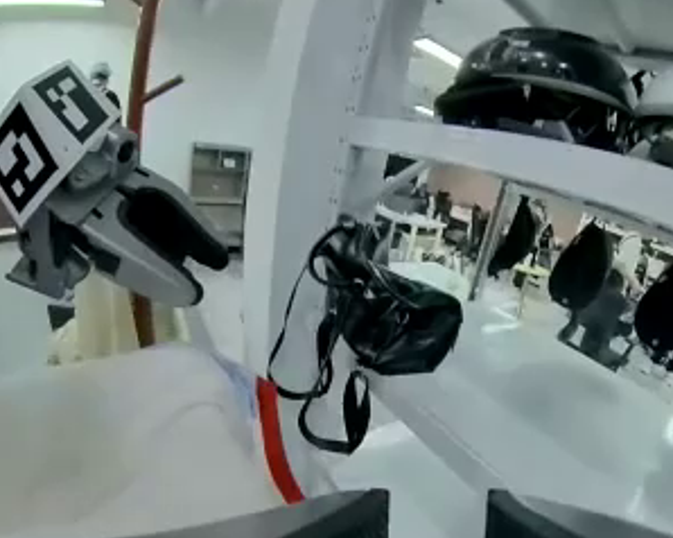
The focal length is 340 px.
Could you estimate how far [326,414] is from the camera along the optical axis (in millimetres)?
913

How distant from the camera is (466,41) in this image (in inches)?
128.22

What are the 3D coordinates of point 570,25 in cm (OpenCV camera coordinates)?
(54.7, -67.0, 67.5)

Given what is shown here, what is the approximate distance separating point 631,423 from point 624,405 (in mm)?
72

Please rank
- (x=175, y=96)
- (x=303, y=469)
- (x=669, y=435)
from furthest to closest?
(x=175, y=96) > (x=303, y=469) > (x=669, y=435)

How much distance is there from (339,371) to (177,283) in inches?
24.33

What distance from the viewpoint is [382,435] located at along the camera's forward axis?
3.248 feet

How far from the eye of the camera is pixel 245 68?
155.81 inches

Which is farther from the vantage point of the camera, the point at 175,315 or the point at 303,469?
the point at 303,469

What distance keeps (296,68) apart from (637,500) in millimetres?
965

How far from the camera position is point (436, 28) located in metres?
3.181

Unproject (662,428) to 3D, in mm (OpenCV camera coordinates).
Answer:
(669, 327, 450)

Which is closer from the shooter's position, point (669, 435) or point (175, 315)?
point (669, 435)

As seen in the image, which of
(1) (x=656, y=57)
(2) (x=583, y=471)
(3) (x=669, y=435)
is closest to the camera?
(2) (x=583, y=471)

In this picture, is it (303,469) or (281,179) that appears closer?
(281,179)

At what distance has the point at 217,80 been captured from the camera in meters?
3.869

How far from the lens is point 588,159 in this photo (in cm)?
27.9

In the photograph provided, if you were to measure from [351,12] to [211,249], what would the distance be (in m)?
0.614

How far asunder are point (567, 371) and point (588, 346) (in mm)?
1956

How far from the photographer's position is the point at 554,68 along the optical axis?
385mm

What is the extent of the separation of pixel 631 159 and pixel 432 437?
0.481 meters

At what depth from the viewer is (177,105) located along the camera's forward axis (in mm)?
3760

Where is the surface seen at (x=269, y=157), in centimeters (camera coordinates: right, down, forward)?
(-14.7, -23.8, 75.7)
